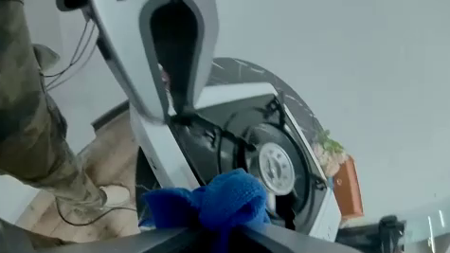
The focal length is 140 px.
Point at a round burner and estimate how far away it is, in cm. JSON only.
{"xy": [276, 169], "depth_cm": 17.9}
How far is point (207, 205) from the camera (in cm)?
9.3
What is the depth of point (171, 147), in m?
0.11
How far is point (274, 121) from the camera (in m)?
0.21
